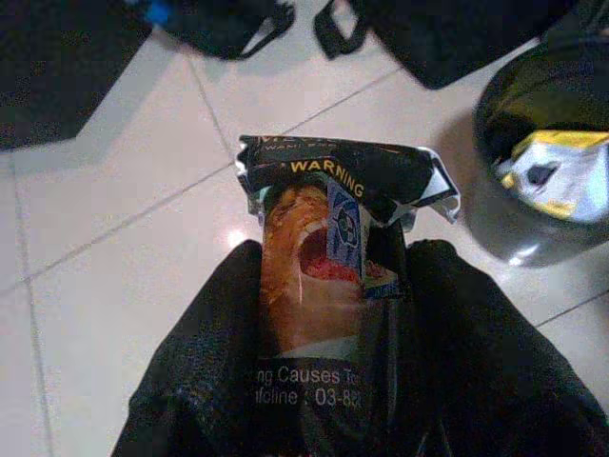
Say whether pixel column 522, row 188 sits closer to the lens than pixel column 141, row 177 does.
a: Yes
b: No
a
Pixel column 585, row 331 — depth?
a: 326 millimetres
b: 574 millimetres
b
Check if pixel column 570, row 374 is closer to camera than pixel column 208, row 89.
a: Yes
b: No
a
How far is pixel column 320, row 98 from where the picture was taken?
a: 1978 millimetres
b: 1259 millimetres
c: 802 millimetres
c
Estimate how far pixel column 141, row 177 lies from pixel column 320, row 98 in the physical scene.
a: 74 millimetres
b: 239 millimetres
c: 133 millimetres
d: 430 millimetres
d
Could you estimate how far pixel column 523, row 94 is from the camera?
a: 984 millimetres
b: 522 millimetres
b
